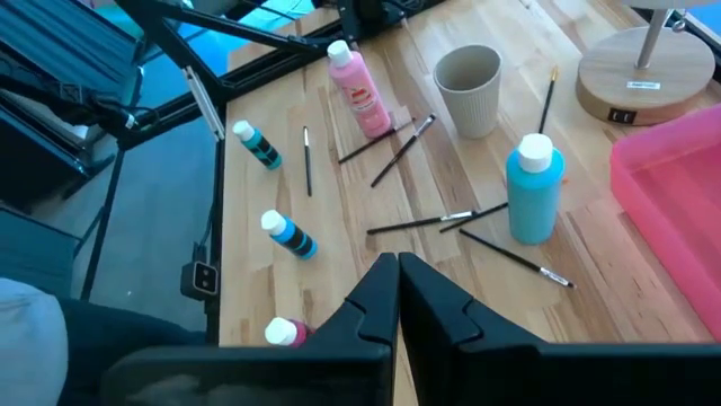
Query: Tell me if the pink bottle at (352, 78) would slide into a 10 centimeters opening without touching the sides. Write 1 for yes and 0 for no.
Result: 1
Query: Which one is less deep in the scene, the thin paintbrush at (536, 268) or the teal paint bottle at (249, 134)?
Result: the thin paintbrush
